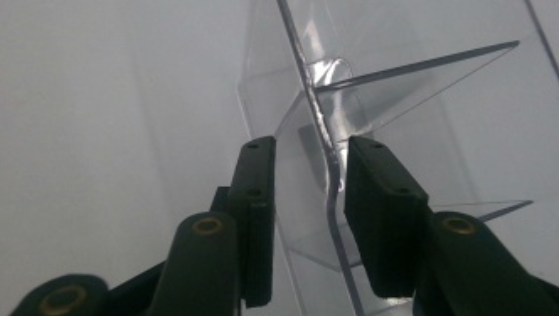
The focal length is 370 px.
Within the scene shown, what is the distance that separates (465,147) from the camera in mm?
195

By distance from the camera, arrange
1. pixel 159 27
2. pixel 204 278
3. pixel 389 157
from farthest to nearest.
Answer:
pixel 159 27, pixel 389 157, pixel 204 278

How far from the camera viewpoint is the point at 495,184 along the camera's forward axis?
0.639 ft

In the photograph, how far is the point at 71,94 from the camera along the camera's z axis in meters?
0.16

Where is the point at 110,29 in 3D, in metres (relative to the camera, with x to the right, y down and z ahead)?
(-0.081, -0.062, 0.170)

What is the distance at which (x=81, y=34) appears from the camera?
6.60 inches

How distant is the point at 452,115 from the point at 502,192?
0.05 m

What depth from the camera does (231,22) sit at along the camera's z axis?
0.18 m

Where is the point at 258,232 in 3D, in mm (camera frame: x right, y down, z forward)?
(-4, 15, 72)

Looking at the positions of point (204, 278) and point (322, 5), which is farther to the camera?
point (322, 5)

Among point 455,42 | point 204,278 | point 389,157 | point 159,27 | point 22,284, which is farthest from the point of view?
point 455,42

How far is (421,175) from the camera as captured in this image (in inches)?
7.40

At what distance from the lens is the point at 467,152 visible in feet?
0.64

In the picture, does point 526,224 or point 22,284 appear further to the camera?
point 526,224

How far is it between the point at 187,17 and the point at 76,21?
5.2 centimetres

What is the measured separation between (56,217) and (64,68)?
68mm

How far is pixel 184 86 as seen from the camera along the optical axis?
173 mm

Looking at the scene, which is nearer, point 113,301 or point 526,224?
point 113,301

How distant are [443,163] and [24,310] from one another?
0.610ft

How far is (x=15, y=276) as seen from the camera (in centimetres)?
14.7

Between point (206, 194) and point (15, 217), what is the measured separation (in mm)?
79

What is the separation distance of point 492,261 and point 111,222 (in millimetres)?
145

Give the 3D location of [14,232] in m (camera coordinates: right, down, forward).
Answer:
(-0.110, 0.031, 0.150)
